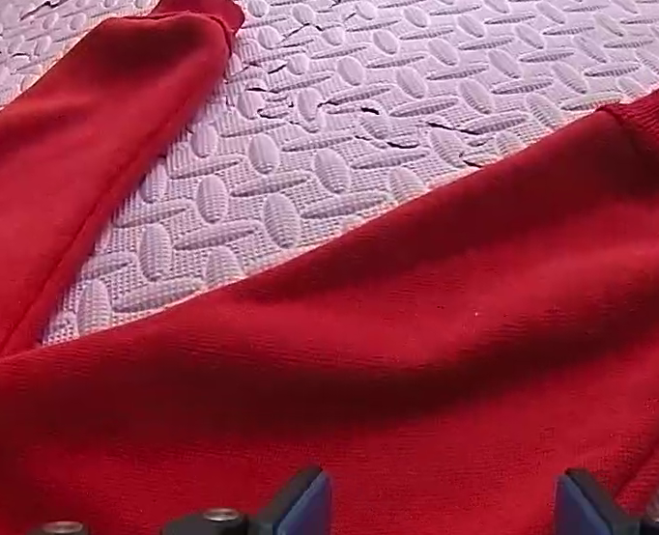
Is it the case that pixel (300, 205) lies farther from the camera than pixel (292, 395)? Answer yes or no. Answer: Yes.
Find the distance between pixel (181, 255) and the camera. Use centimeters. Answer: 28.5 centimetres.
please estimate depth for pixel (271, 83)
Use centimeters. Answer: 38.5 centimetres.
how far away is pixel (424, 403) from the camera in this shot
Use centimeters. Answer: 20.1 centimetres.
Camera-to-pixel (247, 495) range? Use centimeters. Answer: 18.8 centimetres.
quick q: pixel (125, 532) under 40 centimetres from the cam? Answer yes or no. Answer: Yes.
Compute the norm of the vector from pixel (300, 205) to pixel (271, 83). Use centimeters. Answer: 11.7 centimetres.
need distance pixel (181, 255) to pixel (247, 495)
Use centimeters. Answer: 12.3 centimetres.
